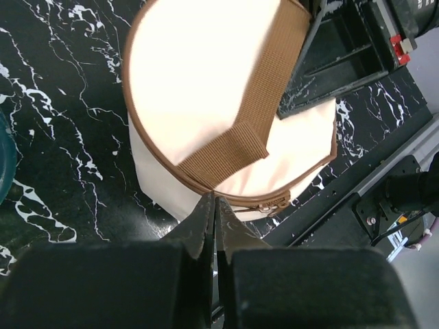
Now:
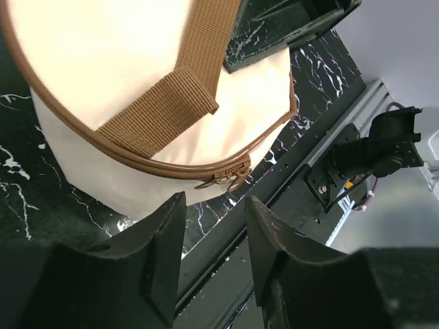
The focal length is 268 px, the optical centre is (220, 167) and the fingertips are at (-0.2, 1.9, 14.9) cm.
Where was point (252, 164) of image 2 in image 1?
[292, 197]
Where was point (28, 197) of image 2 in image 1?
[99, 195]
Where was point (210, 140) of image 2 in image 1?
[259, 176]
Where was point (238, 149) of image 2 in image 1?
[280, 186]
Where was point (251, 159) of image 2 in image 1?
[291, 194]
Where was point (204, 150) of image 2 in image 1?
[254, 184]
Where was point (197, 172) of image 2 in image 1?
[246, 202]
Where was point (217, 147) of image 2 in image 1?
[264, 182]
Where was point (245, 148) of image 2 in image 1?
[287, 185]
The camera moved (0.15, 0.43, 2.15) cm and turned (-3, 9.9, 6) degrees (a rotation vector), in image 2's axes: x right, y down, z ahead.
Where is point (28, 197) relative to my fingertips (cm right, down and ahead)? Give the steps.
Match in image 1: (99, 195)
Lens distortion: small, but the shift is too small to rely on once the turn is undone
Depth ~ 26.0 cm
Right of the camera ~ -18.9 cm
Down from the camera ~ 3.0 cm
From the fingertips = (right, down, depth) - fingertips = (-18.9, 3.0, 26.0) - (-0.2, 1.9, 14.9) = (-18.7, 1.1, 11.1) cm
Is that point where the fingertips would close? no
